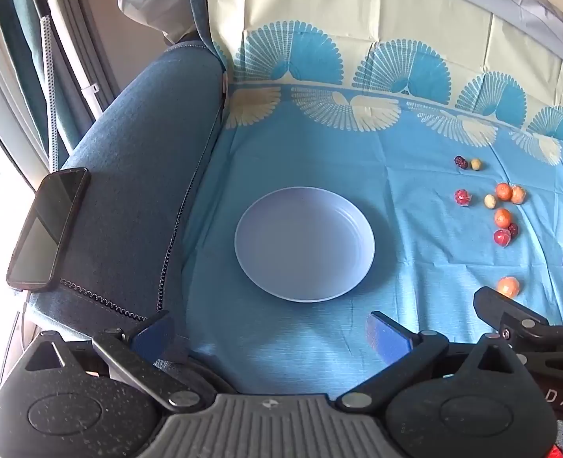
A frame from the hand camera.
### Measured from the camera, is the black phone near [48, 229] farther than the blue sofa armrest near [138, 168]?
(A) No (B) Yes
A

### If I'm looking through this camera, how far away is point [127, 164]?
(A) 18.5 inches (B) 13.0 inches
B

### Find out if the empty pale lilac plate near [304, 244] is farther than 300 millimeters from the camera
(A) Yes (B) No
A

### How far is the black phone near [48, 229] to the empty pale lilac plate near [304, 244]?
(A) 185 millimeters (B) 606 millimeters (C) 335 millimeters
C

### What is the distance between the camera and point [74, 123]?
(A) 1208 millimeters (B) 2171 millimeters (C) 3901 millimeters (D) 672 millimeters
D

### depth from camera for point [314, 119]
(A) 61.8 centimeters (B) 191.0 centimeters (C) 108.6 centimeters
A

